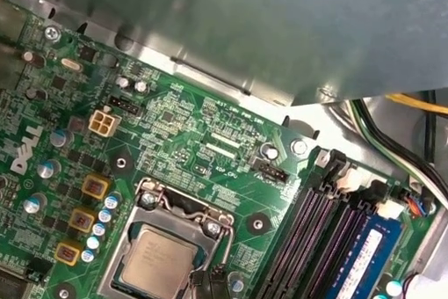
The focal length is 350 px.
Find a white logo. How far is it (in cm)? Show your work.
Location: (25, 151)
Opposite edges: (16, 171), (34, 128)
Apparent size = sqrt((34 - 16)^2 + (171 - 128)^2) = 47 px
True size ≈ 2.4 cm
Depth = focal length * true size / apparent size = 350 * 2.4 / 47 = 17.9 cm
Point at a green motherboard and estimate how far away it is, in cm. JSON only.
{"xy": [171, 132], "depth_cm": 17.3}
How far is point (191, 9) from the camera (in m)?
0.086
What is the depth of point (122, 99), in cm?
16.5
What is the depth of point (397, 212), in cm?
15.3
